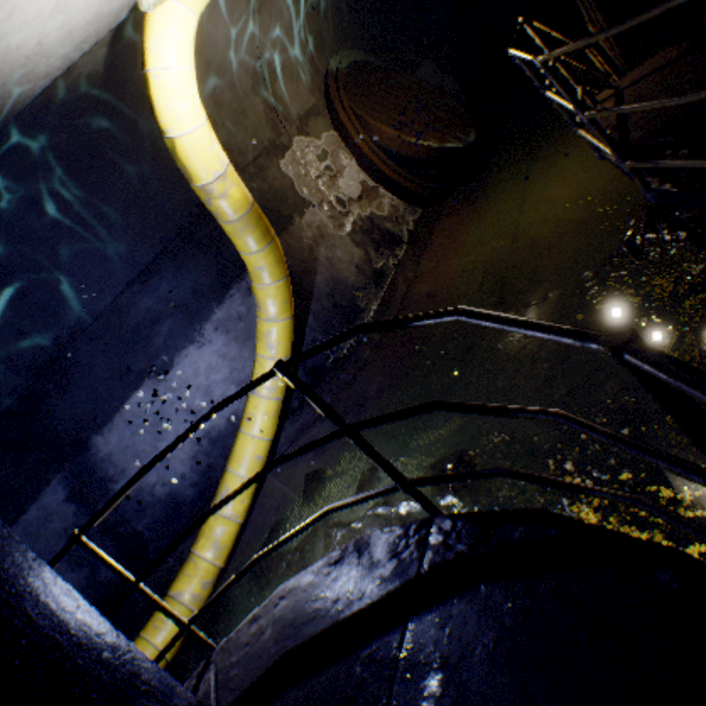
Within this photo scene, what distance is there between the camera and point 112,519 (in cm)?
645

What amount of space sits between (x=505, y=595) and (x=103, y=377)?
5.09 metres

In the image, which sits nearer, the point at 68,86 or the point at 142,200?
the point at 68,86

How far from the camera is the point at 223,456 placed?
678 cm

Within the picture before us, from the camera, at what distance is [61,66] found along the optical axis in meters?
3.81

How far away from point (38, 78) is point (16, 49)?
0.57 meters

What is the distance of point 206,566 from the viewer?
5.97 metres

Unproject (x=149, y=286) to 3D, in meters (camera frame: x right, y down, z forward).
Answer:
(-2.38, -0.78, 6.00)

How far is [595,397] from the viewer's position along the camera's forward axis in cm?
452

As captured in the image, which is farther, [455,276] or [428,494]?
[455,276]

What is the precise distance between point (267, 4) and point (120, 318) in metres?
4.44

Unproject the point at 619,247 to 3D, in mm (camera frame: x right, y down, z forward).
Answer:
(2364, -987, 5146)

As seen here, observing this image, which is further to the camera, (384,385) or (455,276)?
(455,276)

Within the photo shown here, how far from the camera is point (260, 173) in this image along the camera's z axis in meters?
6.60

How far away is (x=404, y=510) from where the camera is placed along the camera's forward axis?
15.6 feet

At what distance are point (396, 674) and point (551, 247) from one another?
17.3 ft

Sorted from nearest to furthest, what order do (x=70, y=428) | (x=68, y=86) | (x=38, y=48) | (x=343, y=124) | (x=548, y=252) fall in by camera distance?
(x=38, y=48) < (x=68, y=86) < (x=70, y=428) < (x=548, y=252) < (x=343, y=124)

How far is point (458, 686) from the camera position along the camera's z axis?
2.45 metres

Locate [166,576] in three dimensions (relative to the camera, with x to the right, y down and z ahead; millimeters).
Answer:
(-2265, 2645, 6639)

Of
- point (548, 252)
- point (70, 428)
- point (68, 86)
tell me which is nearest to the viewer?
point (68, 86)

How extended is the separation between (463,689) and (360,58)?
939 centimetres

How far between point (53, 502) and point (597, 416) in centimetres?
567

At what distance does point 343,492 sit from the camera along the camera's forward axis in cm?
586
